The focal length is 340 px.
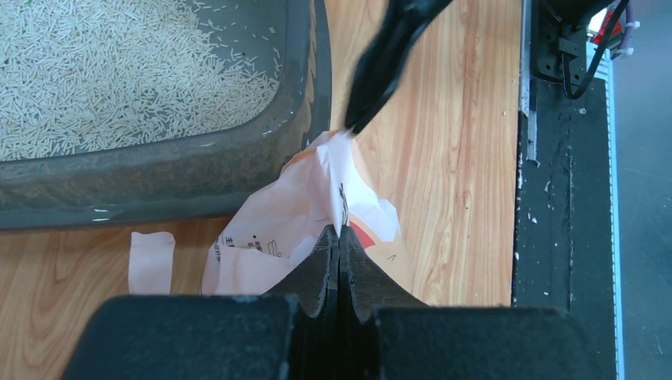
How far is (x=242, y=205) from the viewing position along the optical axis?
0.641ft

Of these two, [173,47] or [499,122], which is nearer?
[173,47]

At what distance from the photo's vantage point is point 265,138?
179 mm

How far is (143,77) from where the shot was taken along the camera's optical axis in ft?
0.91

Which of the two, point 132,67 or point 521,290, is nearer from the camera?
point 132,67

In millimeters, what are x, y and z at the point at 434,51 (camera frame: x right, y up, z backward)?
(98, 150, -362)

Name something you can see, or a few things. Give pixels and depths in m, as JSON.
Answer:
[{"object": "litter box", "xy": [158, 174], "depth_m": 0.181}]

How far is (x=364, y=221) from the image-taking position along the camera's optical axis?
178 mm

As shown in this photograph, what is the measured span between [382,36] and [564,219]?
1.146 feet

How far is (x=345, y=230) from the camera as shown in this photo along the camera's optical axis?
0.461 ft

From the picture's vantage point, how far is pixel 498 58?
1.255 feet

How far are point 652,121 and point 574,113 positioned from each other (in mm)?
120

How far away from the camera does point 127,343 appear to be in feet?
0.10

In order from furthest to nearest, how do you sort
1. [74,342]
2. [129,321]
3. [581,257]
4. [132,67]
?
[581,257] > [132,67] > [74,342] > [129,321]

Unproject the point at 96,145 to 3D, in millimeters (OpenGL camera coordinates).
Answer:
(-189, 37, -261)

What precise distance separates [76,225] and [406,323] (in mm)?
227

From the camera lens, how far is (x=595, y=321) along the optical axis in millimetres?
340

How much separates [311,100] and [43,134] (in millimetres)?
211
